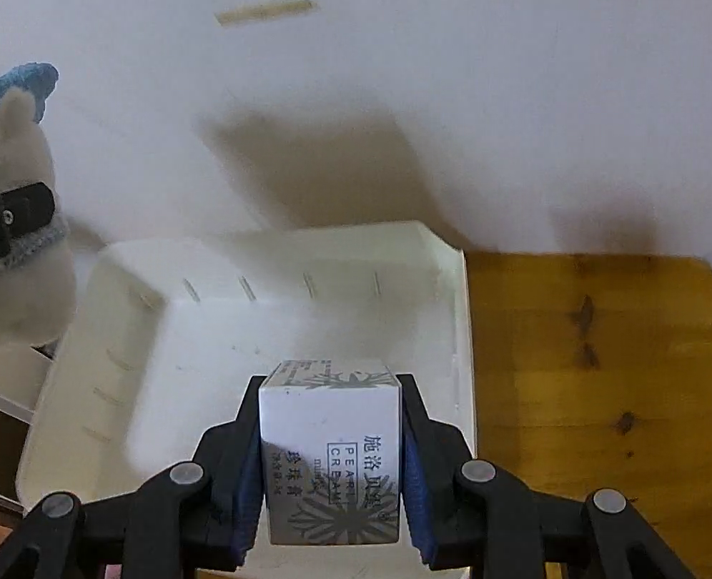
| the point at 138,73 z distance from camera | 27 centimeters |
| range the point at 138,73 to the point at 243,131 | 10 centimeters |
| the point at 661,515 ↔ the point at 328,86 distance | 39 centimeters |
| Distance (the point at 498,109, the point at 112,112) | 30 centimeters |
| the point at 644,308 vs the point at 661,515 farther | The point at 644,308 |
